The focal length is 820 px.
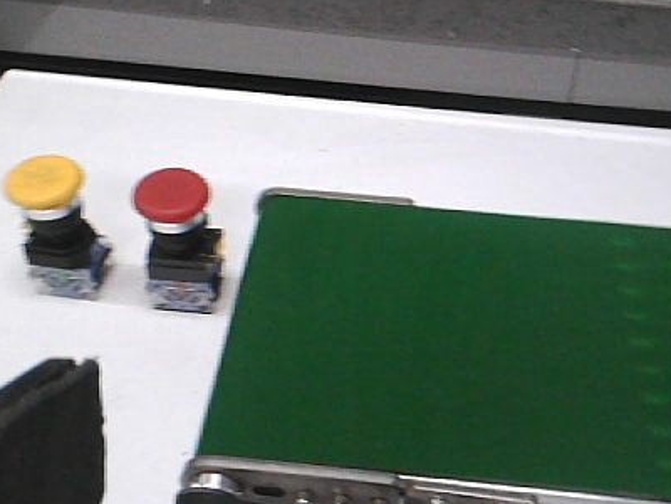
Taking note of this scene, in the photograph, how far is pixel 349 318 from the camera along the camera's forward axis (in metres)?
0.363

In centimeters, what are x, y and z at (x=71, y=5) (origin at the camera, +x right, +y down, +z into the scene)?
(-18.4, -17.2, 58.5)

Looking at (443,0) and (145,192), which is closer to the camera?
(145,192)

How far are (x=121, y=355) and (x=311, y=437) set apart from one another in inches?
5.99

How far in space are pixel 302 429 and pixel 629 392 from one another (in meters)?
0.134

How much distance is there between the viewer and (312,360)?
1.137 ft

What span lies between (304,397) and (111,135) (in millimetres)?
303

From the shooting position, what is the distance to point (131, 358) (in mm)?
432

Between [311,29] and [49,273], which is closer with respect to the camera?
[49,273]

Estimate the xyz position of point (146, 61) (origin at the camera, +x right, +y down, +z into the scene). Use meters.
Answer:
(-0.139, -0.140, 0.612)

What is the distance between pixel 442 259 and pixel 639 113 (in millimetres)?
277

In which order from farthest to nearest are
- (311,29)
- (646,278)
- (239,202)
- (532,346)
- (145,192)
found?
(311,29) > (239,202) > (145,192) > (646,278) > (532,346)

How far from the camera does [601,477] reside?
306 mm

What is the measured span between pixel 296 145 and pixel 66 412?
478 millimetres

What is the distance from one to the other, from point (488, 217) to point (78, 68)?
36.6 centimetres

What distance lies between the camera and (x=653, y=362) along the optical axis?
34.4cm

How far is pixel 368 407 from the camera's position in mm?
329

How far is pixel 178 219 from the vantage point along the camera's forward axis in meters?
0.403

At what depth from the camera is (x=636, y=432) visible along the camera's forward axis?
12.60 inches

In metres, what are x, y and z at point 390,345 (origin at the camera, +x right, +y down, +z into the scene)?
(0.023, 0.040, 0.352)

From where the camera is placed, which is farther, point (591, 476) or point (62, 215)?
point (62, 215)

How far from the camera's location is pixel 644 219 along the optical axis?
508 millimetres

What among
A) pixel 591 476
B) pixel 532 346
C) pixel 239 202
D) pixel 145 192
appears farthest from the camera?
pixel 239 202
